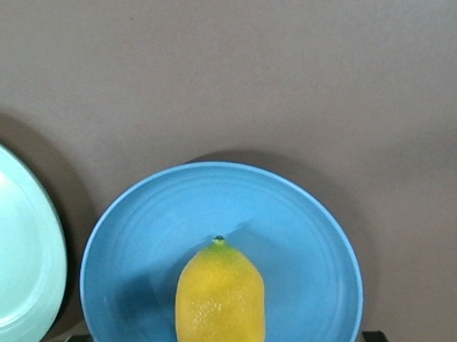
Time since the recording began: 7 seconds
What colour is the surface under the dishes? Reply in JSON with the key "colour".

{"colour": "grey"}

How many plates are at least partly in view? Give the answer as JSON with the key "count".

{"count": 2}

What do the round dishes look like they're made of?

They look like they're made of plastic.

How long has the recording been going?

7 seconds

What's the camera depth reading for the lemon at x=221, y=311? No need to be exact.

27 cm

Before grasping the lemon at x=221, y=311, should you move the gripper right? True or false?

false

